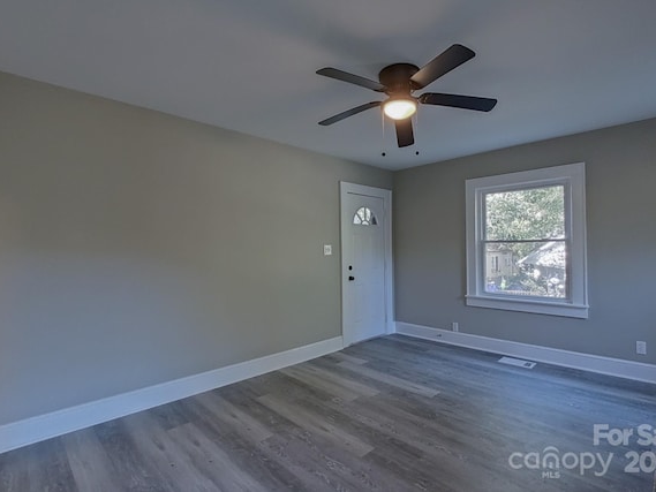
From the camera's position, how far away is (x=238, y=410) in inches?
117

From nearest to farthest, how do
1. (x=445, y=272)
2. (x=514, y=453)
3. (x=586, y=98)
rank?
(x=514, y=453), (x=586, y=98), (x=445, y=272)

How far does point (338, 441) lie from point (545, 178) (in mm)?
3490

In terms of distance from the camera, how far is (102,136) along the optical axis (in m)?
2.87

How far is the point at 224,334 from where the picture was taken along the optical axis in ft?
11.7

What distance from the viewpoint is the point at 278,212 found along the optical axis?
13.2 ft

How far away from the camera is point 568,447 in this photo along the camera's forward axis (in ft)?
7.45

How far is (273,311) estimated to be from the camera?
13.0ft

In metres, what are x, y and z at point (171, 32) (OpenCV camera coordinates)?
(-0.87, -1.19, 2.02)

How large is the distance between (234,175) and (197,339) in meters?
1.64

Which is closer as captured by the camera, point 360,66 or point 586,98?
point 360,66

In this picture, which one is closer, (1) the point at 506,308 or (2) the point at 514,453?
(2) the point at 514,453

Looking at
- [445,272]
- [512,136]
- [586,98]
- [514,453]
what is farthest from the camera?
[445,272]

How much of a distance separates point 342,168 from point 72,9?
10.7ft

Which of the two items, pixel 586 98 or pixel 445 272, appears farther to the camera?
pixel 445 272

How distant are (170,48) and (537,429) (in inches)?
139

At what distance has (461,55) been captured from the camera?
5.67 feet

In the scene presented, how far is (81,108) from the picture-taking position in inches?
110

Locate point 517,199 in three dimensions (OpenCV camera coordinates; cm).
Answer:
(230, -56, 420)

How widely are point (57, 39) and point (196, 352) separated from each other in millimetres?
2539

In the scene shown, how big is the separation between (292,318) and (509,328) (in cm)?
261

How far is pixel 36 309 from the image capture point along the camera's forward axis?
2600 mm

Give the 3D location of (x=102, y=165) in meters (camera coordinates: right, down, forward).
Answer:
(-1.77, -0.64, 2.88)
